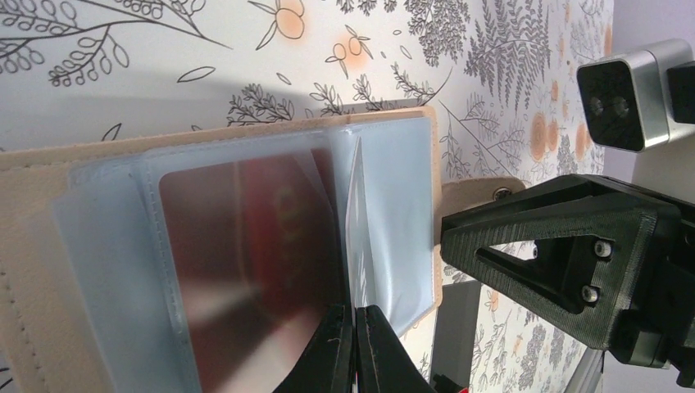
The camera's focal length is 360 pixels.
By my estimate, the surface at column 674, row 353 is 14 centimetres from the camera.
In camera coordinates, the surface at column 311, row 209 has a depth of 11 centimetres.
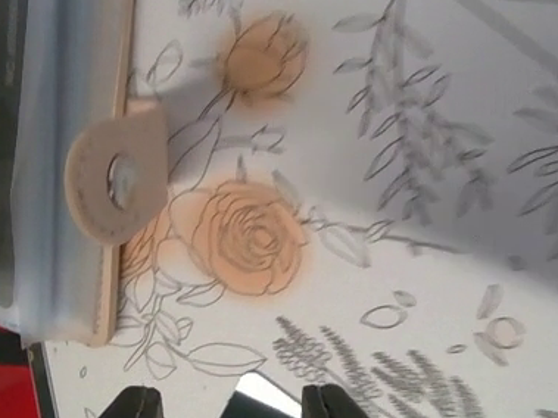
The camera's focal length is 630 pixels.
By my estimate, the surface at column 230, row 22 is 14 centimetres from the camera.
In camera coordinates, the surface at column 25, row 125 has a depth of 14 centimetres.
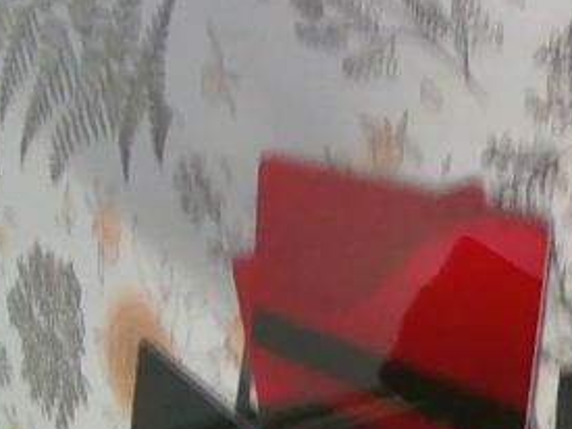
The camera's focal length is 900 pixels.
By my estimate, the surface at column 186, row 242 is 25 centimetres from the camera.
In camera coordinates, the surface at column 477, row 255 has a depth of 17 centimetres.
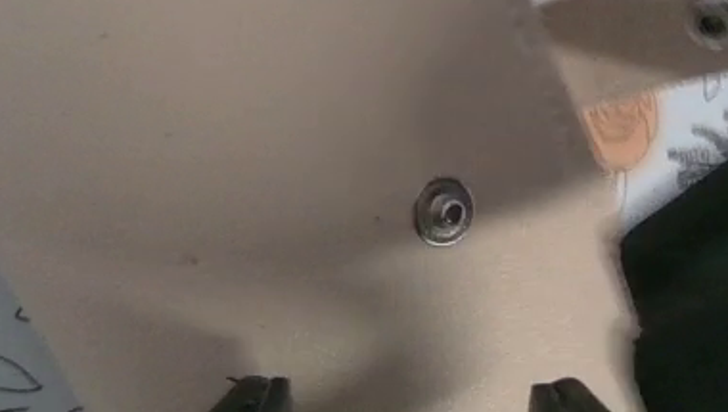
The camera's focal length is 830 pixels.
By my estimate, the surface at column 409, row 374 is 11 centimetres from the camera.
In camera coordinates, the surface at column 246, row 194 has a depth of 10 centimetres.
